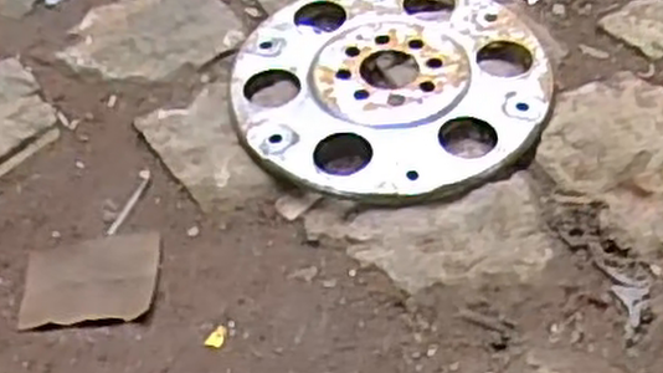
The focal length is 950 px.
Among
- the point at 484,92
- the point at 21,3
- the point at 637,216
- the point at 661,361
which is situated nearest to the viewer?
the point at 661,361

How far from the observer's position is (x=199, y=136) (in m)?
0.773

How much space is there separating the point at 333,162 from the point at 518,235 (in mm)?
152

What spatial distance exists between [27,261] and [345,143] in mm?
254

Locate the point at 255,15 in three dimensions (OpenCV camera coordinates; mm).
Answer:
(-68, -153, 863)

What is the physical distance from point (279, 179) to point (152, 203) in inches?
3.94

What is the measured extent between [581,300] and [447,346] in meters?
0.103

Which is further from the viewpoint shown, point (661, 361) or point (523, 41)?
point (523, 41)

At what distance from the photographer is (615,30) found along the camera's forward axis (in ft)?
2.726

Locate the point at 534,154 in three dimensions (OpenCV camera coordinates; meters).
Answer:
(0.159, -0.025, 0.740)

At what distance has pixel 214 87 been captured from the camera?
809mm

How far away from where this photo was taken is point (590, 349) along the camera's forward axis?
632 millimetres

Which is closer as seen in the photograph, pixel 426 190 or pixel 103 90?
pixel 426 190

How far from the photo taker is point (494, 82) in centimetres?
77.0

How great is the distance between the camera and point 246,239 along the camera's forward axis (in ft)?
2.361

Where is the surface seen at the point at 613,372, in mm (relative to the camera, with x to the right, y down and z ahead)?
(186, 122, 616)

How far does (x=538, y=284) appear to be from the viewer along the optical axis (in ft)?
2.195

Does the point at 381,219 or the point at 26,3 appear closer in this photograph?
the point at 381,219

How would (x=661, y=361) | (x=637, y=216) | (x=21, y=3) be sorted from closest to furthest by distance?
1. (x=661, y=361)
2. (x=637, y=216)
3. (x=21, y=3)

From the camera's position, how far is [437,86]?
0.765 meters

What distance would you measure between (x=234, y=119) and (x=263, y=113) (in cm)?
2.5

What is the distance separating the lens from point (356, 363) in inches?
25.27

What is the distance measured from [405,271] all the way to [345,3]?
28.1cm
